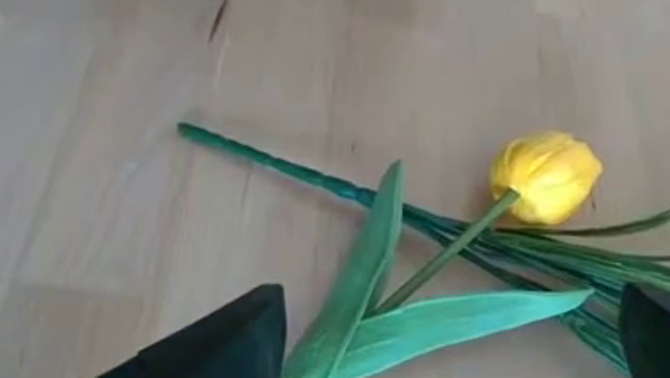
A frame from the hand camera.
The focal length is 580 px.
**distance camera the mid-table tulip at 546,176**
19.7 centimetres.

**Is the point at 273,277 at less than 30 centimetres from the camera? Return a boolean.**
True

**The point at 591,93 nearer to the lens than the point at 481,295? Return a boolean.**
False

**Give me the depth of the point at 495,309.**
17.4 centimetres.

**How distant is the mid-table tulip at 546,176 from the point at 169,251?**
13.3 centimetres.

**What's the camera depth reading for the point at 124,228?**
20.3 centimetres.

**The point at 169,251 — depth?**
20.1 centimetres.

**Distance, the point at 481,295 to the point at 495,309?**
0.6 centimetres.

